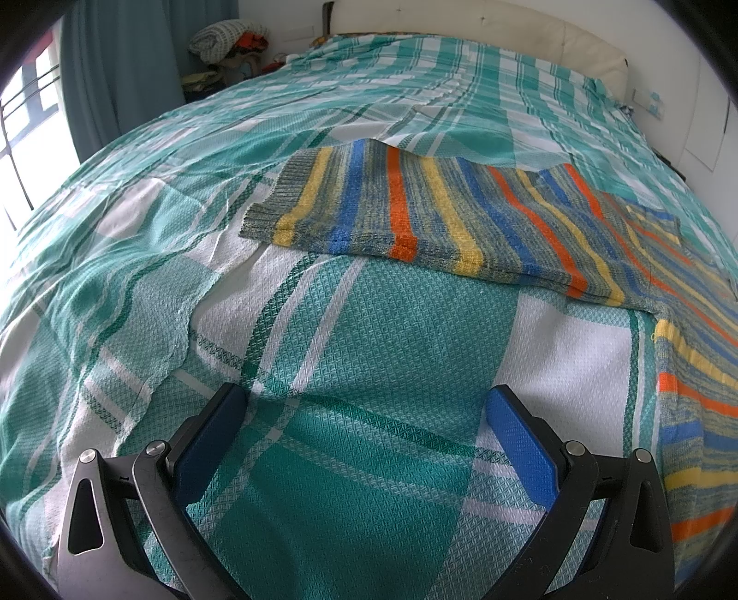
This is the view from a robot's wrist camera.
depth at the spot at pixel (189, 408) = 8.5 centimeters.
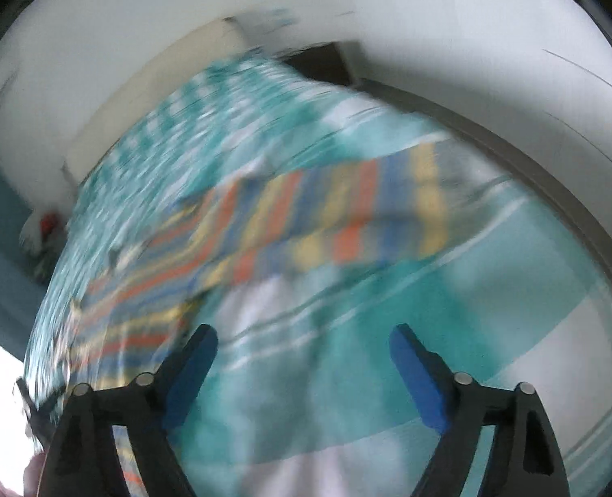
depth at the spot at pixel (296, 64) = 117.5 centimeters.
